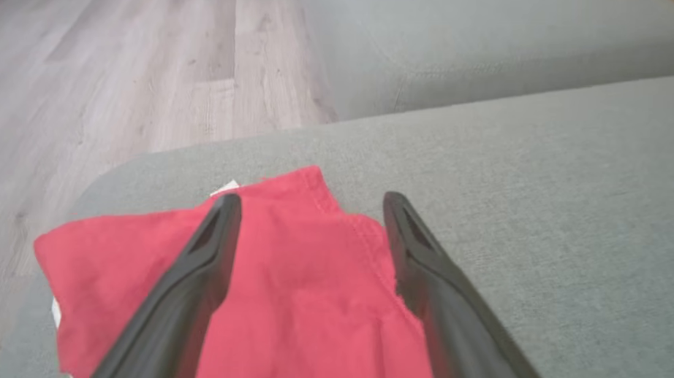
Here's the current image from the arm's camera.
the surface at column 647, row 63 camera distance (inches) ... 21
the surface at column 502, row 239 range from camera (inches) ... 10
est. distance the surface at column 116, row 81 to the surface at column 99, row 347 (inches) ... 47
